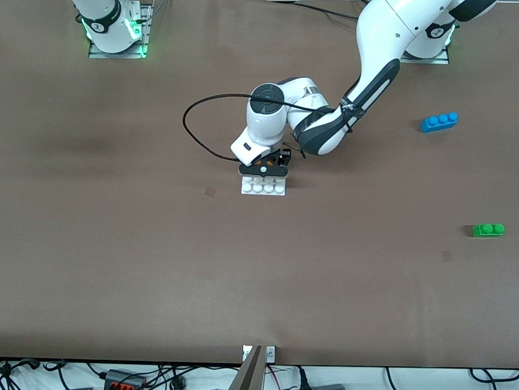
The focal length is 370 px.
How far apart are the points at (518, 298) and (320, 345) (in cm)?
55.8
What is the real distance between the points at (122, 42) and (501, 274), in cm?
136.4
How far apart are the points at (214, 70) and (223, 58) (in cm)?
5.1
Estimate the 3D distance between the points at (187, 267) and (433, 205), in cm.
73.6
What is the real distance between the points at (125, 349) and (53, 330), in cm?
20.0
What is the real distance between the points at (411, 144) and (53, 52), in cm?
122.8
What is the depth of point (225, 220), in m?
1.084
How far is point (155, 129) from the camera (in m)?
1.181
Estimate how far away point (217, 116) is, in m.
1.194
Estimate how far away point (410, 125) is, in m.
1.178
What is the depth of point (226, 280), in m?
1.027
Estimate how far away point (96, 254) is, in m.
1.051
